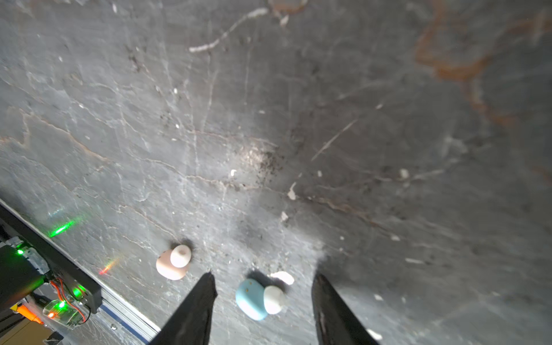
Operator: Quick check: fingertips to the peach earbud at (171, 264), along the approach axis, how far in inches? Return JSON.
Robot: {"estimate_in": 1.0}
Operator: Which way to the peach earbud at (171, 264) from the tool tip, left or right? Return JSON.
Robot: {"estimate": "left"}
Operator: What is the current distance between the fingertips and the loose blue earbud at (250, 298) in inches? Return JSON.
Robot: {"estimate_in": 0.8}
